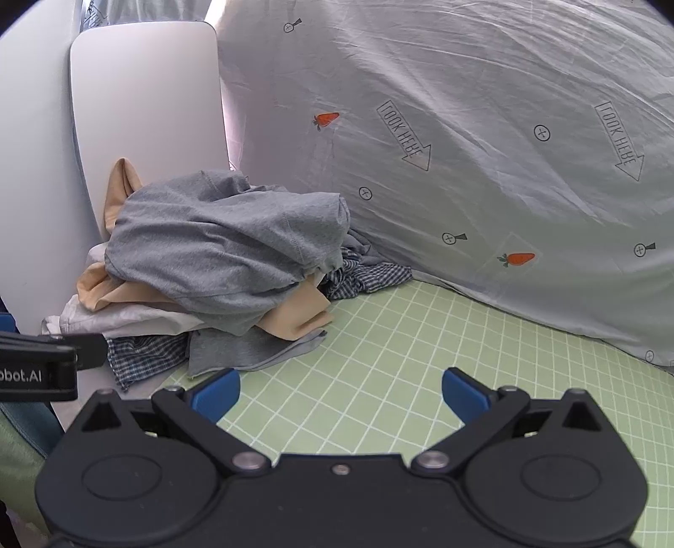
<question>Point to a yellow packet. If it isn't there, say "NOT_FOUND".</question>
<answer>NOT_FOUND</answer>
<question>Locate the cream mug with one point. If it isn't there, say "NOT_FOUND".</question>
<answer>NOT_FOUND</answer>
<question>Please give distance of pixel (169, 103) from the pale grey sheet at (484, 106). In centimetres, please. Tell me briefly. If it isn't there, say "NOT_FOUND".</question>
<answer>Estimated: 62.2 cm.</answer>
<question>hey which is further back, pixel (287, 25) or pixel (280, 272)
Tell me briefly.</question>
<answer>Pixel (287, 25), I'd say.</answer>
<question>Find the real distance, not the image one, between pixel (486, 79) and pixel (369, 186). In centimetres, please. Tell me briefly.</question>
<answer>About 30.9 cm, straight-line.</answer>
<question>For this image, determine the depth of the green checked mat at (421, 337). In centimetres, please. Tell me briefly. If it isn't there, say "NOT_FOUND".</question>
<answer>51.5 cm or so.</answer>
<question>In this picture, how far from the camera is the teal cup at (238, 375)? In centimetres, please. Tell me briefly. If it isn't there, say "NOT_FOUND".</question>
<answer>NOT_FOUND</answer>
